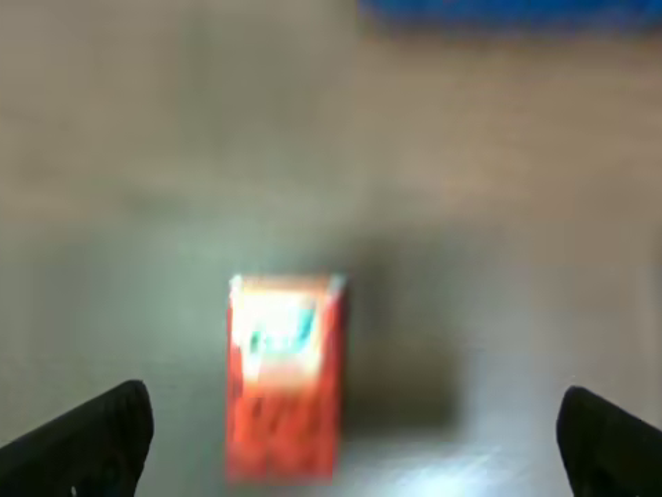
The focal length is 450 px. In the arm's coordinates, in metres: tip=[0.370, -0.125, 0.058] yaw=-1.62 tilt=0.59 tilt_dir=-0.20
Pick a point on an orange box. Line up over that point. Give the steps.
Orange box: pixel (286, 309)
Where the gripper would land: (339, 375)
Gap right in the image ≈ -0.019 m
Gap up in the image ≈ 0.021 m
Image right, in the arm's axes = (cos(yaw), sin(yaw)) = (cos(-1.62), sin(-1.62)) = (-0.049, -0.999)
Image up, in the arm's axes = (-sin(yaw), cos(yaw)) = (0.999, -0.049)
Move = gap right * image right + gap up * image up = -0.019 * (-0.049, -0.999) + 0.021 * (0.999, -0.049) = (0.022, 0.018) m
Target = tip + move = (0.370, -0.125) + (0.022, 0.018) = (0.392, -0.107) m
Length of the move = sqrt(0.022^2 + 0.018^2) = 0.028 m
Already lined up (within 0.02 m)? 0.028 >= 0.02, so no
